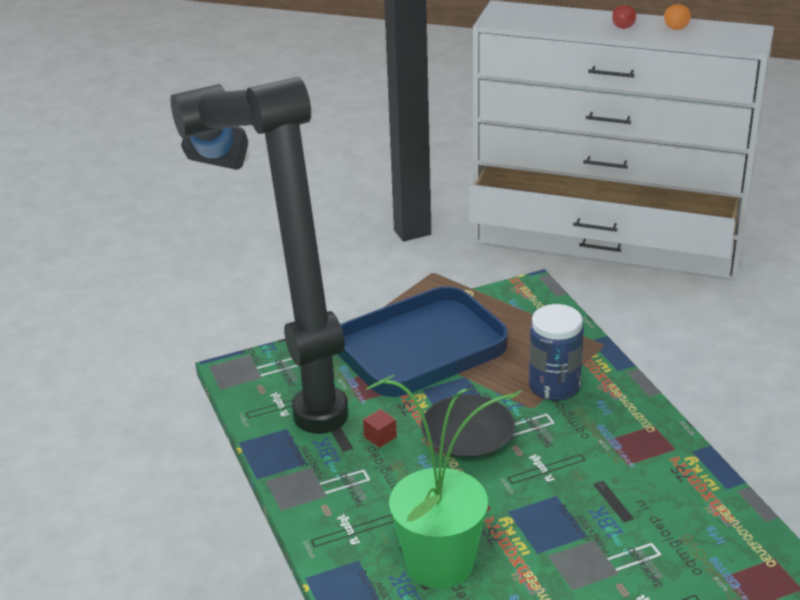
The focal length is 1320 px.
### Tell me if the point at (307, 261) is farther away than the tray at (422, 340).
No

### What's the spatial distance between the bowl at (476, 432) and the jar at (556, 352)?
0.17 m

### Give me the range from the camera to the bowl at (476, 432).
2.03 m

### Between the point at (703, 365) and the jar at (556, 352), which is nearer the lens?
The jar at (556, 352)

